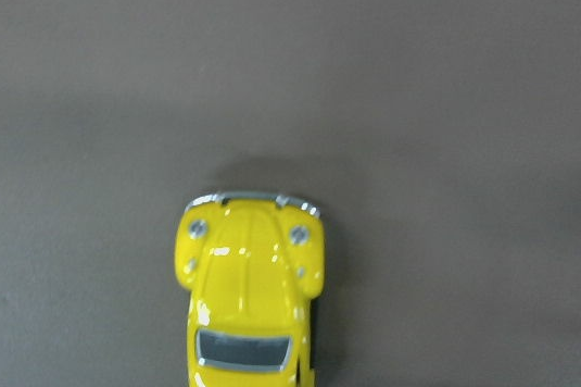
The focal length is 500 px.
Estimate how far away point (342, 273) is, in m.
0.19
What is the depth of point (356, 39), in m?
0.15
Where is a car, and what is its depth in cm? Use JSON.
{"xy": [249, 247], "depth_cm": 17.3}
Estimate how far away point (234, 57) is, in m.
0.16
